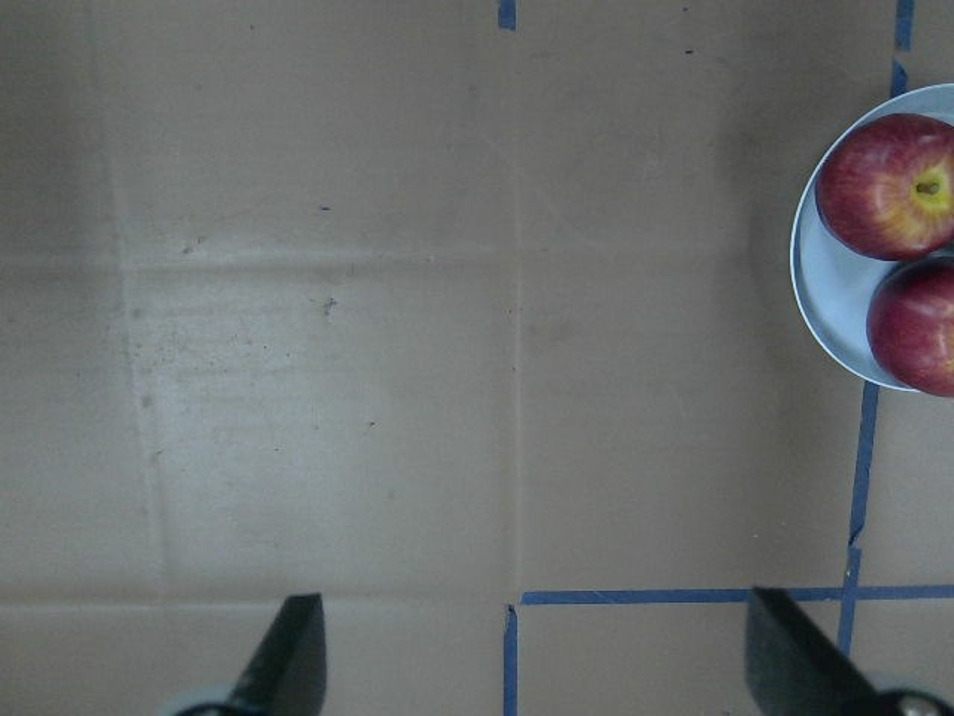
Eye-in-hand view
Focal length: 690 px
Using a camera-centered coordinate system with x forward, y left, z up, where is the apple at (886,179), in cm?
(36.0, -21.2, 9.4)
